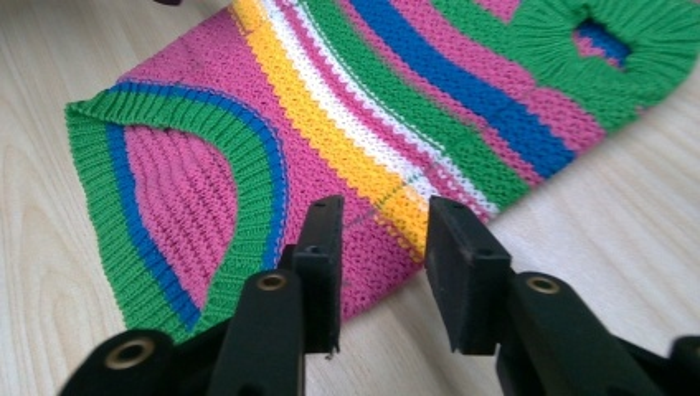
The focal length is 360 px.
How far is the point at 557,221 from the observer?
12.4 centimetres

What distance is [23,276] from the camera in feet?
0.511

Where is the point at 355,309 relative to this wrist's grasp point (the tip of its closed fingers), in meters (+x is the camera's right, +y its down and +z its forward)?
(-0.007, 0.032, 0.010)

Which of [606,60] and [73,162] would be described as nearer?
[606,60]

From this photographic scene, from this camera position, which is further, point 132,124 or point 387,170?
point 132,124

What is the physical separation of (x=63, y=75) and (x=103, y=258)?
0.121 metres

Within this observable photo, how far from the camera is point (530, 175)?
0.415 feet

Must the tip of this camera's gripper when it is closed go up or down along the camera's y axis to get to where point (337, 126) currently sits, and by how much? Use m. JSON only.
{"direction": "up", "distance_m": 0.036}

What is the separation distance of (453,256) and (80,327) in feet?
0.494

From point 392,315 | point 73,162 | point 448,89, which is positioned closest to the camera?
point 392,315

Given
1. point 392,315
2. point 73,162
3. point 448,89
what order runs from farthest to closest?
point 73,162, point 448,89, point 392,315

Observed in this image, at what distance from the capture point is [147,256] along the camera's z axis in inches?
5.57

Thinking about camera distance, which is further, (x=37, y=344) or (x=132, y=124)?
(x=132, y=124)

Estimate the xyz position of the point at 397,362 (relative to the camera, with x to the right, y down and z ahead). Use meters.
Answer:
(0.016, 0.054, 0.118)

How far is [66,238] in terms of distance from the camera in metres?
0.159

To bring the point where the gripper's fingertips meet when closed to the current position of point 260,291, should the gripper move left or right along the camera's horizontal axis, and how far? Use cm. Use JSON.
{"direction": "left", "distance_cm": 2.5}

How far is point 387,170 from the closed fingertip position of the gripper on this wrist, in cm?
2.9

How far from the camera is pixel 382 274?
12.0 centimetres

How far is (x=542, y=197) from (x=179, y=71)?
0.551 ft

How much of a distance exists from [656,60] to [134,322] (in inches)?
8.24

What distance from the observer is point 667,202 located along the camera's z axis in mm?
119

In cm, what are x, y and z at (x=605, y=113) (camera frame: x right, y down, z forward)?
(9.1, -3.0, 12.7)

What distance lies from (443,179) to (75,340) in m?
0.156

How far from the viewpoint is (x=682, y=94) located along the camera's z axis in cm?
13.1

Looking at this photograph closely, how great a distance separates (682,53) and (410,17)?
101mm

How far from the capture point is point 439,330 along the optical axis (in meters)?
0.118

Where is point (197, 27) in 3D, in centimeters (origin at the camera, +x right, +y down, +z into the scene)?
(-7.7, -8.6, 18.1)
